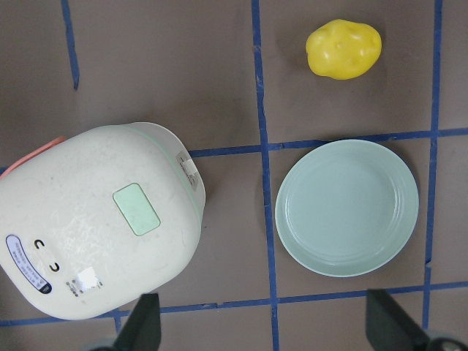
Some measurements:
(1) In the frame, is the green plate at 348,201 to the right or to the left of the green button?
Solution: Right.
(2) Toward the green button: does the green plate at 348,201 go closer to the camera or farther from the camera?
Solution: Closer.
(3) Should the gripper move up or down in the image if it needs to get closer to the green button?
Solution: Up.
